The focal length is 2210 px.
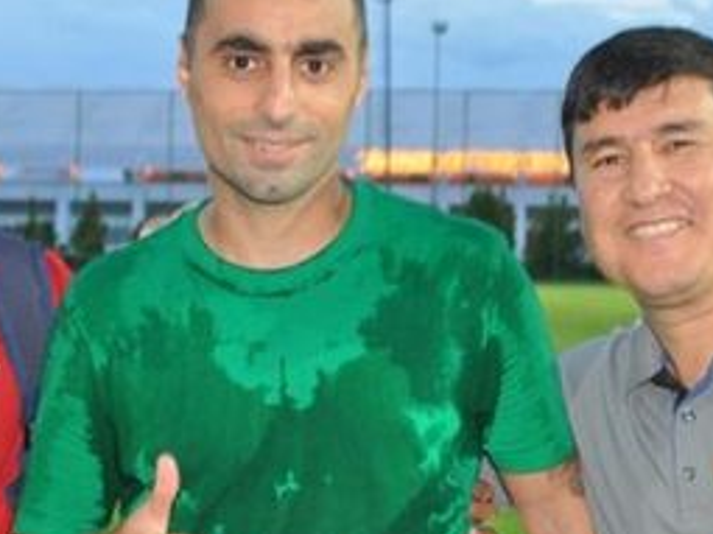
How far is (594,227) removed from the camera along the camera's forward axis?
3.71 metres

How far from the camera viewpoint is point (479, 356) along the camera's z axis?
148 inches

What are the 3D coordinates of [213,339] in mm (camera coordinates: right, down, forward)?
(-239, 122, 3712)

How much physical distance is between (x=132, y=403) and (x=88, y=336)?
0.14 m

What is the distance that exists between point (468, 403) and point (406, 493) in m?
0.20

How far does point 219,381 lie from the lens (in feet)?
12.1

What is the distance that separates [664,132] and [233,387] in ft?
2.72

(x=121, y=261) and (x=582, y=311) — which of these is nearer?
(x=121, y=261)

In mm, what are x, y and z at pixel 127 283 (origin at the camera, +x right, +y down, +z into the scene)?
(-390, 29, 3769)

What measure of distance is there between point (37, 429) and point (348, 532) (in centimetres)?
56

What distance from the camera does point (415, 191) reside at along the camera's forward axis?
77520mm

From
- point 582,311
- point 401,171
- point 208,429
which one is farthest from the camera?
point 401,171

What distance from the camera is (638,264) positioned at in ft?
11.9

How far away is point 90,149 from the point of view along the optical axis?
258 ft

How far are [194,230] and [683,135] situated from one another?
2.80 feet

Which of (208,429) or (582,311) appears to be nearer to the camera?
(208,429)

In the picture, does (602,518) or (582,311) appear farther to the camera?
(582,311)

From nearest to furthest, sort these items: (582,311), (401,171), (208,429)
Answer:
(208,429) < (582,311) < (401,171)

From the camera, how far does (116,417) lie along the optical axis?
375cm

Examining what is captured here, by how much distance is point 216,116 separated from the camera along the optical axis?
3.81 meters

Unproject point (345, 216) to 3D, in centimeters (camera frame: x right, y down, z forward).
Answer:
(-2, -9, 385)

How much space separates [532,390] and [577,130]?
45cm

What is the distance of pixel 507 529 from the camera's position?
1606cm
